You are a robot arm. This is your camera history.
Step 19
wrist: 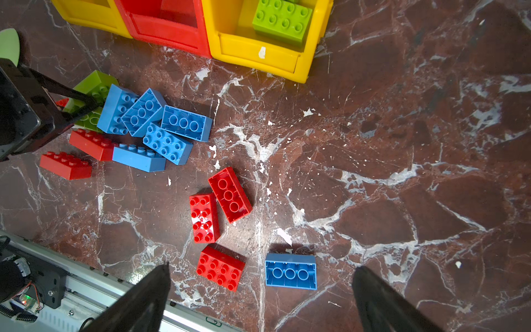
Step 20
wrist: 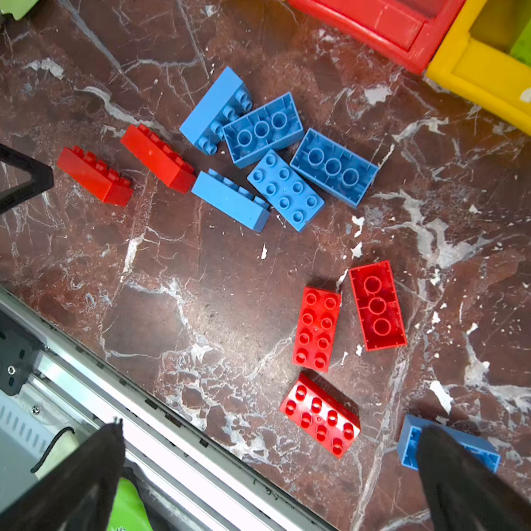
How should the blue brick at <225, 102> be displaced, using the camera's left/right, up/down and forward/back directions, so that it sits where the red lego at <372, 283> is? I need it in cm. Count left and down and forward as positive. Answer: -12.1, +14.0, -0.4
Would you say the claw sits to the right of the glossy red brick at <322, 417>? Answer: no
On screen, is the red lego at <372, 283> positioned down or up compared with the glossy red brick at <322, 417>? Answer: up
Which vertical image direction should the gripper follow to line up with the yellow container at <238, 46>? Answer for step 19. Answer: up
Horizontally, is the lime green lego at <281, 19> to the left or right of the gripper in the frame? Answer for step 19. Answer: right
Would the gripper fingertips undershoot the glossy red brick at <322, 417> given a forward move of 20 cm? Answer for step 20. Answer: no
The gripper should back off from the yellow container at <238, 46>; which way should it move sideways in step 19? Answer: right
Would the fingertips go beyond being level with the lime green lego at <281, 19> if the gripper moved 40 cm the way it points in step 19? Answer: yes
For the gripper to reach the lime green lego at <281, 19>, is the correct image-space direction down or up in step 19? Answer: up
